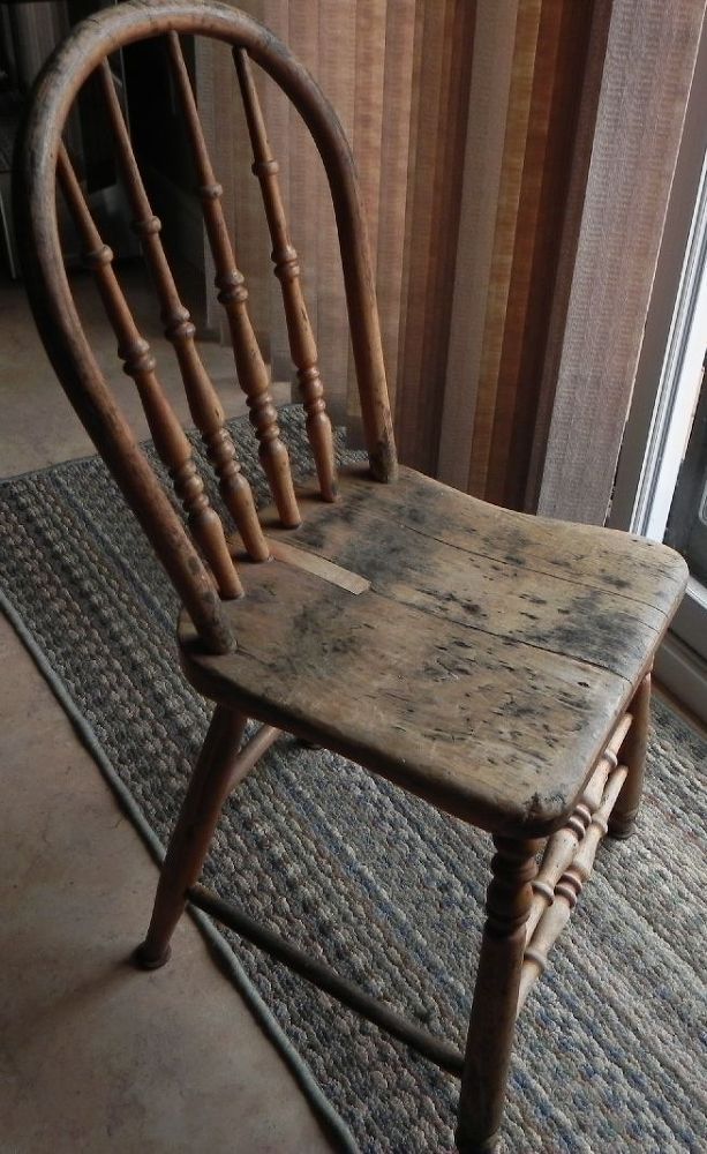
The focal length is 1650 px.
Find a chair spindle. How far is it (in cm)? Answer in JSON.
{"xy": [186, 341], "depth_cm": 153.4}
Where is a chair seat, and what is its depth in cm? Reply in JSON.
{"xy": [445, 642], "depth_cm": 159.8}
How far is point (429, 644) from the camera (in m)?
1.594
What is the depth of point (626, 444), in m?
2.186
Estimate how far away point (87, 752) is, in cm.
213.3
